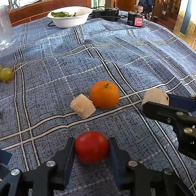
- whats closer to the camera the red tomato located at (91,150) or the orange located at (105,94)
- I'd say the red tomato.
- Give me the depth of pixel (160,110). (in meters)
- Roughly 0.113 meters from the viewpoint.
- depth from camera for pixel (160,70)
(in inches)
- Roughly 8.1 inches from the viewpoint.
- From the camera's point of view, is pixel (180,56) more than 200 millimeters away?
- yes
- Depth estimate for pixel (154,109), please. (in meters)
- I'd estimate 0.119 meters.
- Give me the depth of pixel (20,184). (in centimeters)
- Somewhere near 4.7 centimeters.
